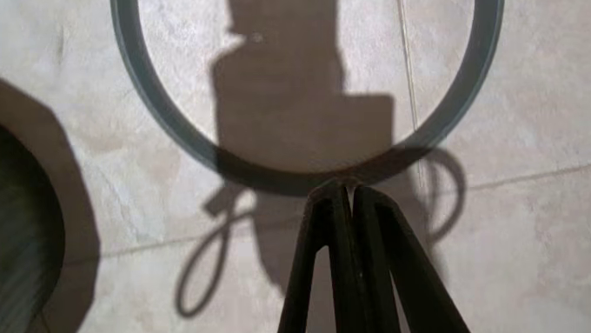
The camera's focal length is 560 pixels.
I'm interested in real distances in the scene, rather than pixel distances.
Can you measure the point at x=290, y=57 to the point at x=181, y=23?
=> 7.6 centimeters
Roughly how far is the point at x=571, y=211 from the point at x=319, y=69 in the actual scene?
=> 22.6 centimeters
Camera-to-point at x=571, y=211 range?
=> 42.9 centimeters
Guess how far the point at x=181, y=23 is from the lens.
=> 38.4 centimeters
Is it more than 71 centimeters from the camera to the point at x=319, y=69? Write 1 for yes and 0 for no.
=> 0
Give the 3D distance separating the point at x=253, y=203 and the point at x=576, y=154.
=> 24.6 centimeters
